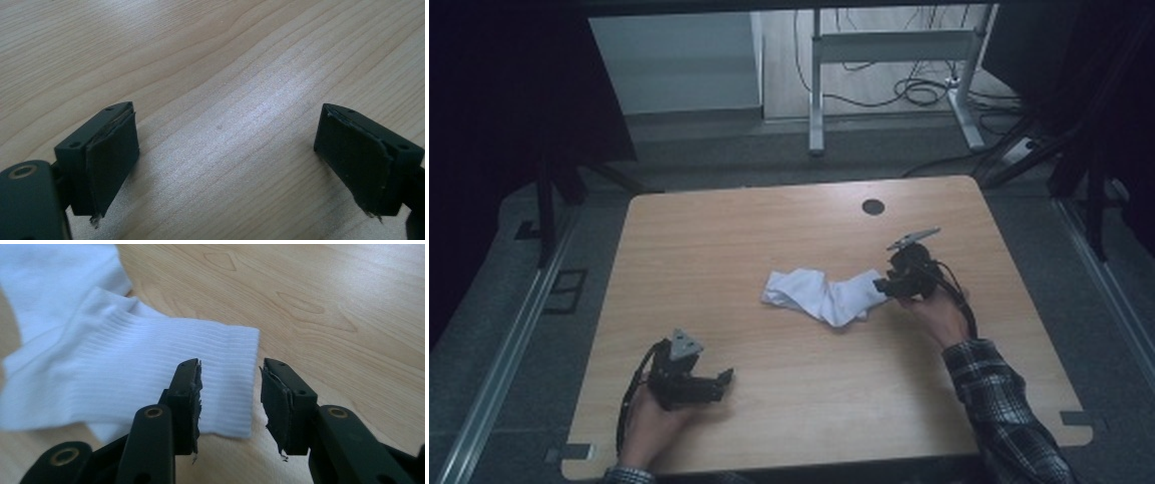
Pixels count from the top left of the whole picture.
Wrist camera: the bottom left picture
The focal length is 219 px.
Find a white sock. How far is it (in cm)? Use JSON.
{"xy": [125, 368], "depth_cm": 13.3}
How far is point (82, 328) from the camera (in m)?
0.138
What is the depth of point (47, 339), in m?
0.137
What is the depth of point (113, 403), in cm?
11.2
